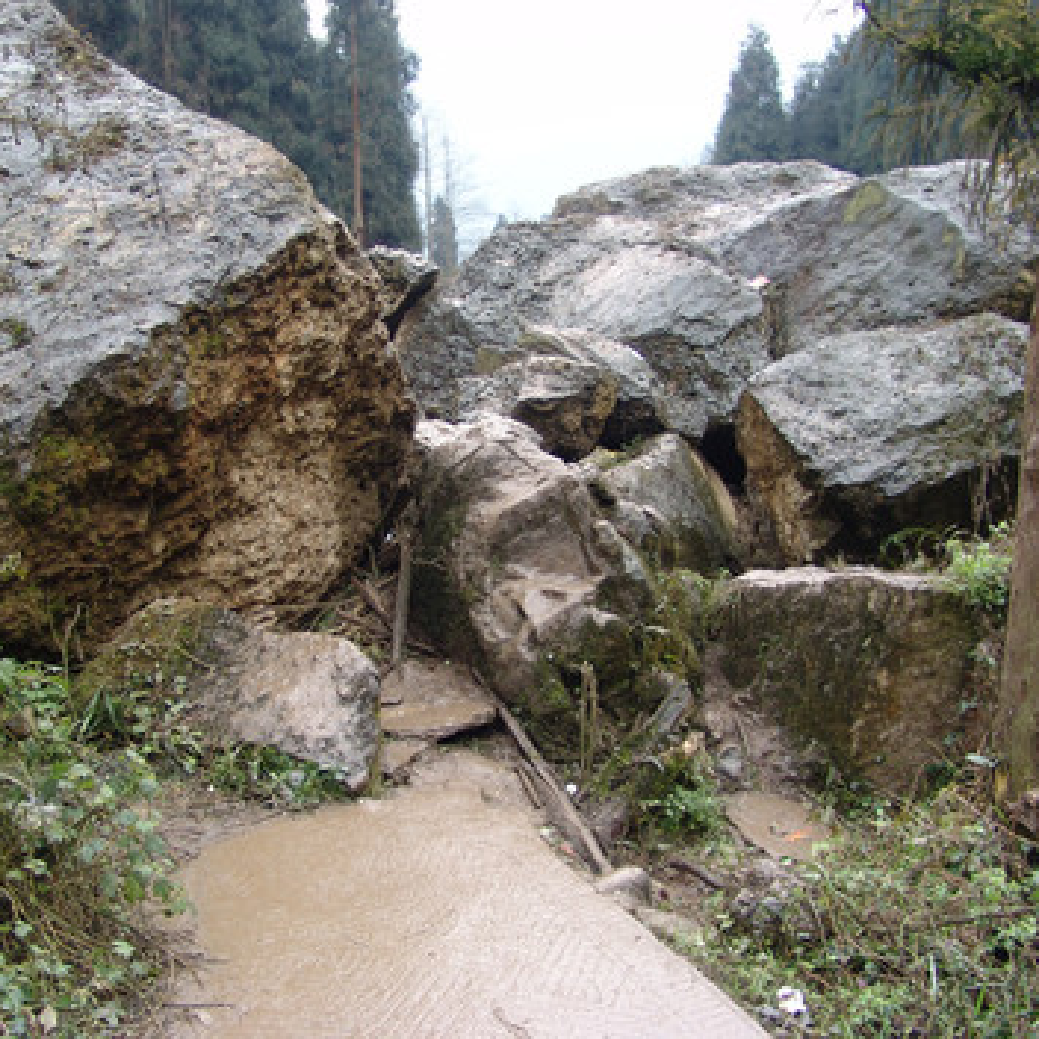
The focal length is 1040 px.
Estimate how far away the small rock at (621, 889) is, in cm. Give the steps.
Edges: (595, 886), (653, 886)
True size ~ 23.6 cm
Size in pixels = 653 - 595 = 58 px
Depth = focal length * true size / size in pixels = 1040 * 23.6 / 58 = 423.2 cm
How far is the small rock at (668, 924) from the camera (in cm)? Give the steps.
Edges: (632, 912), (704, 940)
True size ~ 29.4 cm
Size in pixels = sqrt((704 - 632)**2 + (940 - 912)**2) = 77 px
Depth = focal length * true size / size in pixels = 1040 * 29.4 / 77 = 397.1 cm
